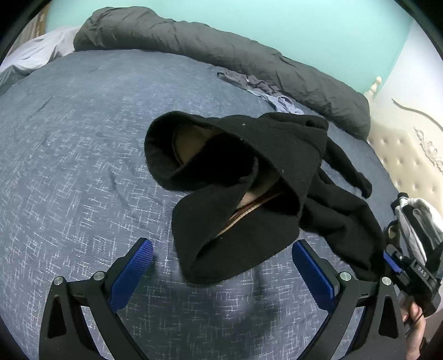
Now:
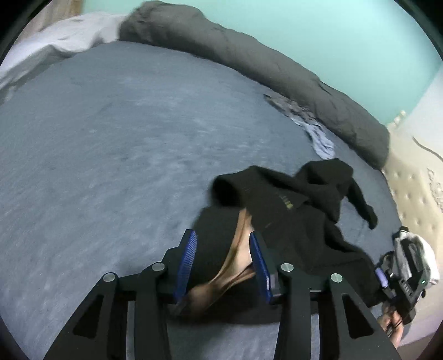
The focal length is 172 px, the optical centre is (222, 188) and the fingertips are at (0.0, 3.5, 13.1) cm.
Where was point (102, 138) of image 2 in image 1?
[32, 131]
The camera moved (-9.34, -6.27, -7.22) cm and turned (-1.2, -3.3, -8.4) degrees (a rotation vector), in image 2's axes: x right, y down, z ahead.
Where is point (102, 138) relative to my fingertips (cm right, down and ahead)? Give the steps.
Match in image 1: (32, 131)
Lens distortion: too large to triangulate
Estimated depth ~ 21.9 cm
Right of the camera ~ -19.3 cm
Down from the camera ~ -8.1 cm
Offset = (right, down, depth) - fingertips = (-19.3, -8.1, 21.9) - (0.0, 3.5, 13.1) = (-19.3, -11.6, 8.8) cm
Is that point where the fingertips would close? no
